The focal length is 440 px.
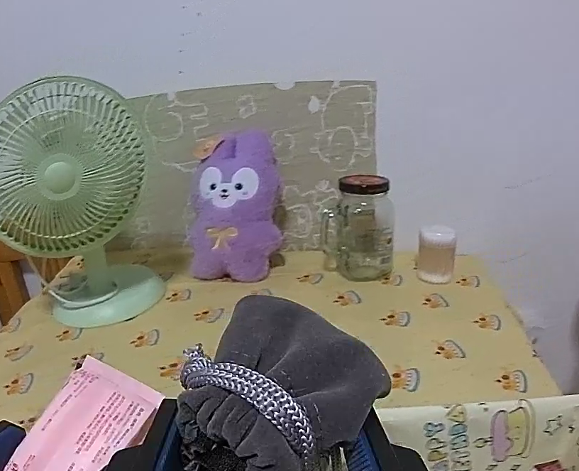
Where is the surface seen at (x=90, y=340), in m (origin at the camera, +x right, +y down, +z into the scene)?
(-0.247, 0.125, 0.492)

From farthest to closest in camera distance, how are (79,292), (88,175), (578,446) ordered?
(79,292)
(88,175)
(578,446)

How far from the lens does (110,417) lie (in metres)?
0.121

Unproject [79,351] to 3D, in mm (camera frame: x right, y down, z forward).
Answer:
(-254, 134, 470)

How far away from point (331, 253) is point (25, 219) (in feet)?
1.513

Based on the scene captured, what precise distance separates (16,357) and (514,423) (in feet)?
1.755

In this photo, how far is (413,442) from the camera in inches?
8.82

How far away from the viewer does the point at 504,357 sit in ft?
1.373

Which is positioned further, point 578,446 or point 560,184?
point 560,184

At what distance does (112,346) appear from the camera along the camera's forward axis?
479 mm

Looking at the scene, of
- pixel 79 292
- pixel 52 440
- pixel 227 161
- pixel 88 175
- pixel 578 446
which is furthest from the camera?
pixel 227 161

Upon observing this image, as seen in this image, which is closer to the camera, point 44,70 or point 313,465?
point 313,465

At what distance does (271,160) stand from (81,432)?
557mm

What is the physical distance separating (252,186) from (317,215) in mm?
142

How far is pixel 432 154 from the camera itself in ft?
2.189

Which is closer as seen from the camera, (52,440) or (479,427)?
(52,440)

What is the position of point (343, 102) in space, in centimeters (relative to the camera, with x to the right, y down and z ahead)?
(8.4, -20.6, 65.3)

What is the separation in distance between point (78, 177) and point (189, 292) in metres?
0.242

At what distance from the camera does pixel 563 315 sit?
735 mm

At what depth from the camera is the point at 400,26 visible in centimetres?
60.6

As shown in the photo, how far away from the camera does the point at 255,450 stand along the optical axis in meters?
0.086

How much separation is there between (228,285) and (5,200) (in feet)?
1.082

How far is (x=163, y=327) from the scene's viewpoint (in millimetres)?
517
